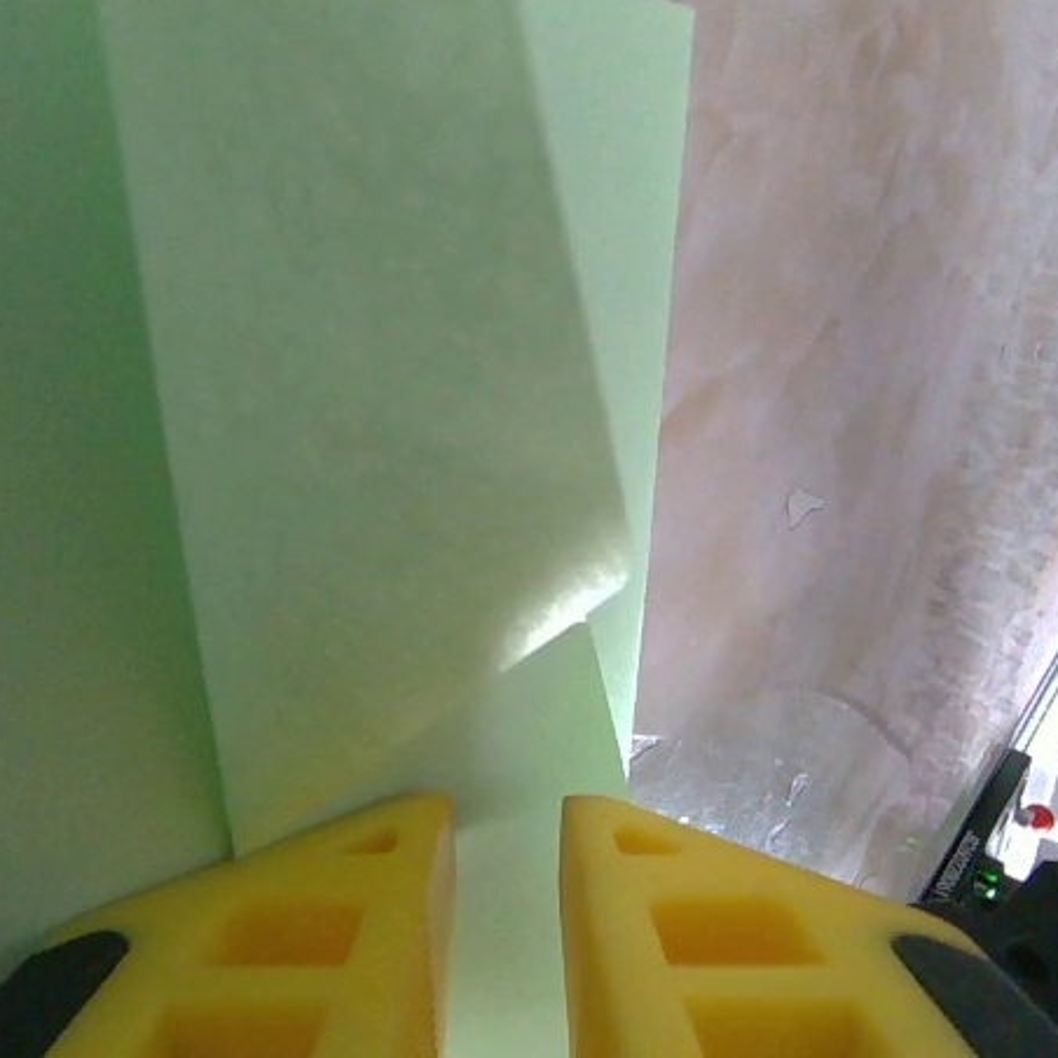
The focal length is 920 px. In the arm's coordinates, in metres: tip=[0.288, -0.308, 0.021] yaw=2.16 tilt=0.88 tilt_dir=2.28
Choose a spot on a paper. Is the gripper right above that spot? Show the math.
Paper: pixel (396, 471)
Spot straight below the gripper: (467, 818)
Error right in the picture ≈ -0.007 m
Error up in the picture ≈ 0.041 m
Picture right, in the arm's axes = (cos(yaw), sin(yaw)) = (cos(2.16), sin(2.16)) = (-0.556, 0.831)
Picture up, in the arm's axes = (-sin(yaw), cos(yaw)) = (-0.831, -0.556)
Move = error right × picture right + error up × picture up = -0.007 × (-0.556, 0.831) + 0.041 × (-0.831, -0.556) = (-0.030, -0.029) m
Goal = tip + move = (0.288, -0.308) + (-0.030, -0.029) = (0.258, -0.337) m
Length of the move = √((-0.030)² + (-0.029)²) = 0.042 m
Lined up (within 0.02 m)? 0.042 ≥ 0.02, so no
